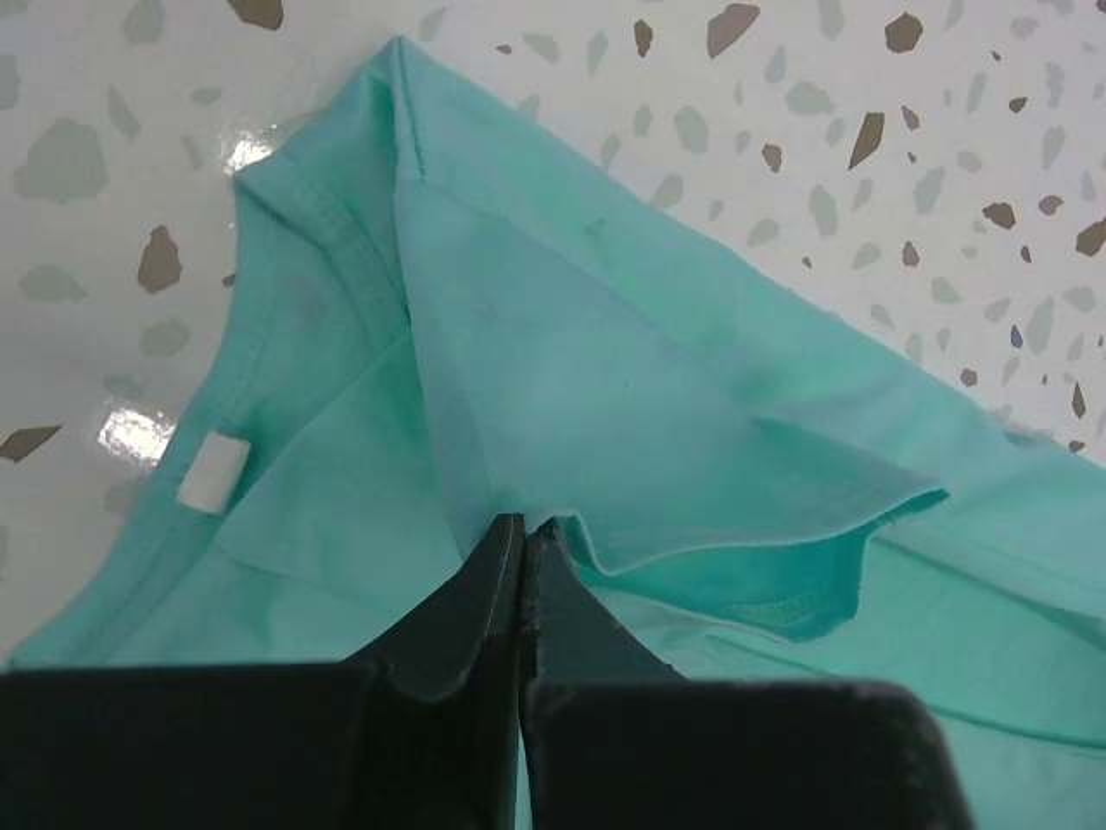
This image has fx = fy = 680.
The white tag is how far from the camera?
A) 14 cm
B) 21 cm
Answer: B
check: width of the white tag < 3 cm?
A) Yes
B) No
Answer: A
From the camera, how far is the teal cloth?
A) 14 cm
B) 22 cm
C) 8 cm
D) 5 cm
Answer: B
